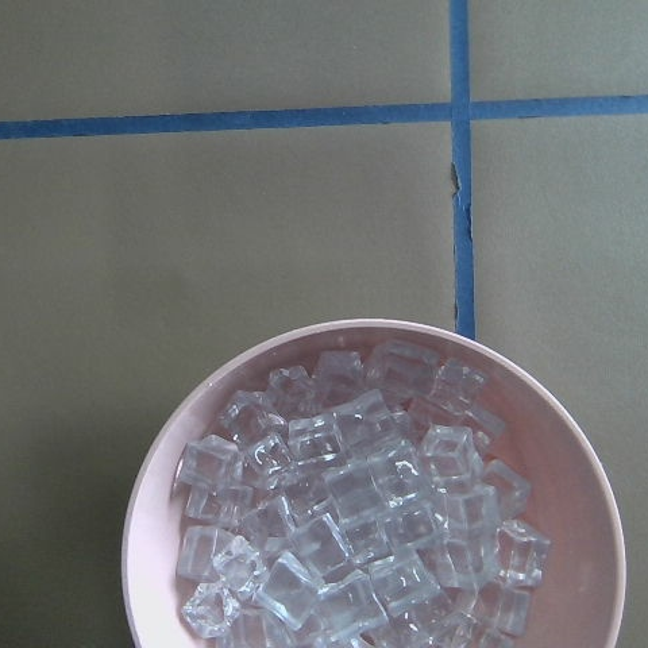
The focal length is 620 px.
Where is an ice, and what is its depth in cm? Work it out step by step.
Position in the image: (211, 608)
Edge pixels: (192, 596), (230, 624)
Size in the image = √((230 − 192)² + (624 − 596)²) = 47 px
True size ≈ 2.2 cm
Distance from the camera = focal length × true size ÷ size in the image = 620 × 2.2 ÷ 47 = 29.0 cm
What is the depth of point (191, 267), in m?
0.356
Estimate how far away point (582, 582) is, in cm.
26.9
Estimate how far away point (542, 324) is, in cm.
34.6
